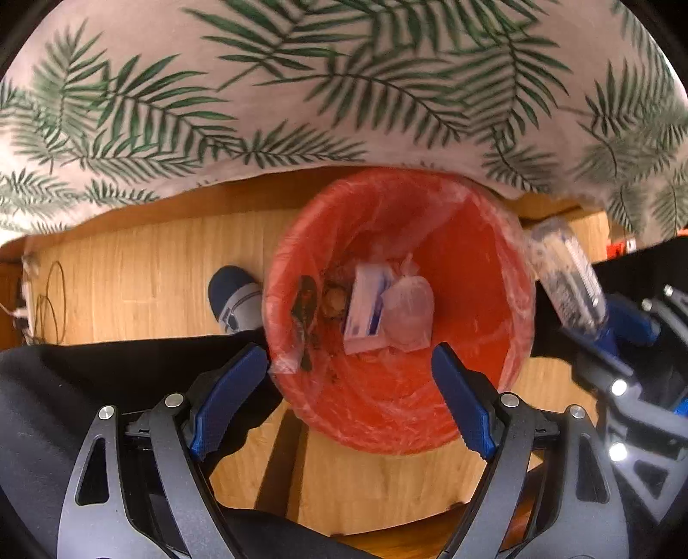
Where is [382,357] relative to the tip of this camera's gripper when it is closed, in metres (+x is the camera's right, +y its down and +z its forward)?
(0.075, 0.106, 0.333)

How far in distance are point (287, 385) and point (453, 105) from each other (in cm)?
26.6

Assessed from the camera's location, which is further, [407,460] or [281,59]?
[407,460]

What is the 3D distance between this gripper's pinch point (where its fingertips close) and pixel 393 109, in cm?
15.0

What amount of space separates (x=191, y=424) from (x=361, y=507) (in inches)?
28.04

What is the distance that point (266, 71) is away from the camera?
99 mm

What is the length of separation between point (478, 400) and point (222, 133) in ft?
0.66

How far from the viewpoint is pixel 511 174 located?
0.635ft

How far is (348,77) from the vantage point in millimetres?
112

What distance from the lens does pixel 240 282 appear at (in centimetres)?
47.2

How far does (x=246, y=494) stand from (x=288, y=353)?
0.60 m

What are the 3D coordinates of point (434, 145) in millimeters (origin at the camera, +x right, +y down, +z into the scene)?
(74, -107, 182)

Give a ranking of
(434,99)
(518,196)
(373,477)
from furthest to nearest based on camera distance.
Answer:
1. (373,477)
2. (518,196)
3. (434,99)

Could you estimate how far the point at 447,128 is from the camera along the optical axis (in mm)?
157

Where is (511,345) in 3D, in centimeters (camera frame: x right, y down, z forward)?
(19.8, 7.6, 25.6)

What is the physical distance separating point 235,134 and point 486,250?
0.29 metres

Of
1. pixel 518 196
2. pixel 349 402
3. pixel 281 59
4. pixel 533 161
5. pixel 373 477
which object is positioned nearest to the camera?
pixel 281 59

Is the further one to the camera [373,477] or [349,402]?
[373,477]

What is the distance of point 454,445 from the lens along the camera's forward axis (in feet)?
1.72

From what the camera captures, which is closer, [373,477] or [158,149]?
[158,149]

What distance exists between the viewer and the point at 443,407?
0.905ft

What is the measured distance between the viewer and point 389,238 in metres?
0.38

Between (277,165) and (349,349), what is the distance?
339mm

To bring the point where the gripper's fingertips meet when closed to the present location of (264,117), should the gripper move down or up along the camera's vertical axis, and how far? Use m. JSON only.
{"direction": "up", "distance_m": 0.138}

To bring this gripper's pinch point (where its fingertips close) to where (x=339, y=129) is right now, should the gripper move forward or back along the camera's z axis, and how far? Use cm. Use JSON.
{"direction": "forward", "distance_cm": 3.7}

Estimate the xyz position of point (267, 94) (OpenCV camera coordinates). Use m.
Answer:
(-0.041, -0.104, 0.118)

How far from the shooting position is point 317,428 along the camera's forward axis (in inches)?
9.20
